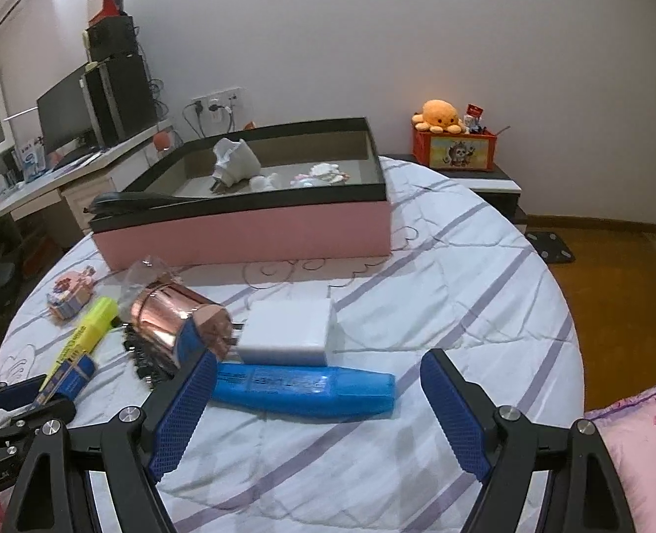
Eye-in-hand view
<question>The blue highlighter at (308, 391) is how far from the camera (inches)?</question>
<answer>5.2in.</answer>
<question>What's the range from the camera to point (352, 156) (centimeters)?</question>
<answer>38.9cm.</answer>
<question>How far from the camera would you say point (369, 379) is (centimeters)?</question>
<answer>13.3cm.</answer>
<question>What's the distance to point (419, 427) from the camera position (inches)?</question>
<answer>4.8in.</answer>
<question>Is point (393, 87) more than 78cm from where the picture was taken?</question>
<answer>Yes.</answer>
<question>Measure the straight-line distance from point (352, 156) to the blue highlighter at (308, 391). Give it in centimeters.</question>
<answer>33.1cm.</answer>
